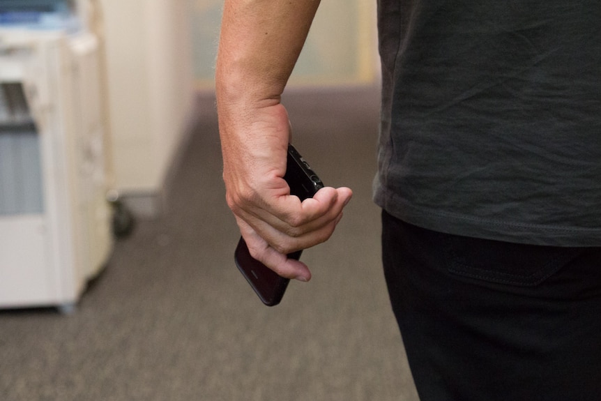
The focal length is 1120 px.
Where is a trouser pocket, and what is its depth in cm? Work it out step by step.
Pixel: (505, 260)
Edges: (447, 256), (580, 253)
Size in pixels = √((580 − 447)² + (256 − 253)²) = 133 px
Real size ≈ 10.2 cm
Depth = focal length × real size / size in pixels = 1120 × 10.2 / 133 = 85.9 cm
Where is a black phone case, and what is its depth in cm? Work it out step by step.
Pixel: (256, 268)
Edges: (256, 293), (304, 160)
Size in pixels = √((304 − 256)² + (293 − 160)²) = 141 px
Real size ≈ 12.3 cm
Depth = focal length × real size / size in pixels = 1120 × 12.3 / 141 = 97.7 cm
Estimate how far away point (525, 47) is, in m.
0.828
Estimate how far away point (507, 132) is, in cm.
84.6
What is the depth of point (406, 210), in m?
0.898
